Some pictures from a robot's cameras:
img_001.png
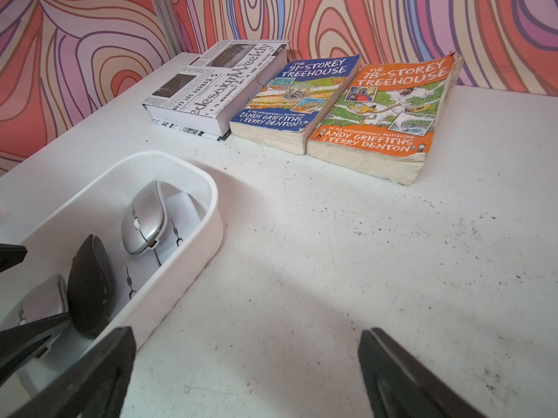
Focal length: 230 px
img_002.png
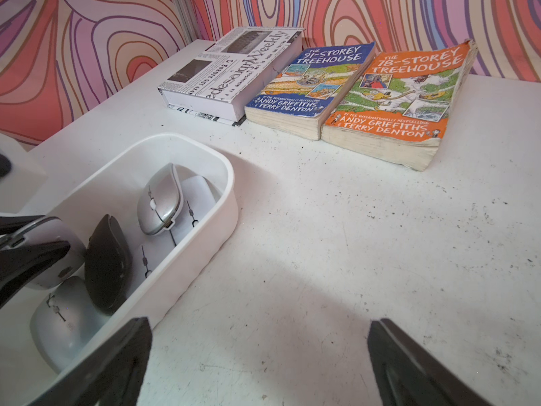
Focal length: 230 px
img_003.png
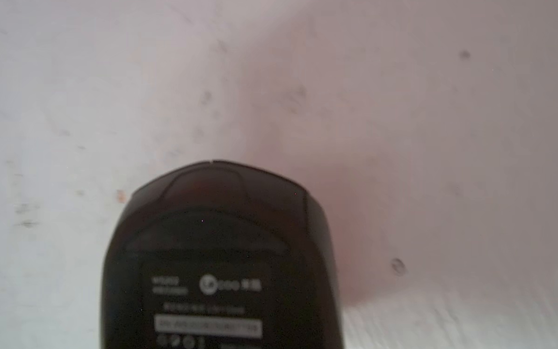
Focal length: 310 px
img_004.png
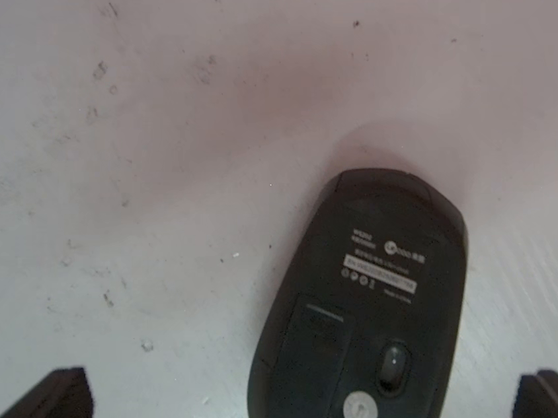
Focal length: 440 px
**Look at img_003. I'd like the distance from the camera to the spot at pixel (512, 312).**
Maybe 11.6 cm.

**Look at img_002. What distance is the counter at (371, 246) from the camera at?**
Maybe 22.7 cm.

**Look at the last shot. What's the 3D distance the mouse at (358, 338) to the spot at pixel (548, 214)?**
roughly 8.6 cm

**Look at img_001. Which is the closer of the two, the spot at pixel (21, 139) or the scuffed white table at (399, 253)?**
The scuffed white table at (399, 253), I think.

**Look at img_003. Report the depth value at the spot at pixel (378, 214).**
That's 12.5 cm.

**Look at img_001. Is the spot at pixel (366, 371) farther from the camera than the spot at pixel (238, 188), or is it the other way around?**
It would be the spot at pixel (238, 188).

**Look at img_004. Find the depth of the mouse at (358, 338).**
It's roughly 14.3 cm from the lens.

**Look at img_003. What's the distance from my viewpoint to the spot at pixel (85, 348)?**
Somewhere near 15.5 cm.

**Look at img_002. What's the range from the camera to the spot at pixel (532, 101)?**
It's 30.4 cm away.

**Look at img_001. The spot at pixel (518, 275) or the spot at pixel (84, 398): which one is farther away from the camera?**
Probably the spot at pixel (518, 275).

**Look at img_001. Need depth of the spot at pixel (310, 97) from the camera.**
Close to 36.0 cm.

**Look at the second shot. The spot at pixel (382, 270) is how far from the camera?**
Approximately 21.3 cm.

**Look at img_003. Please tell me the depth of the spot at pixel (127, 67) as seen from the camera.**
I'd estimate 14.8 cm.

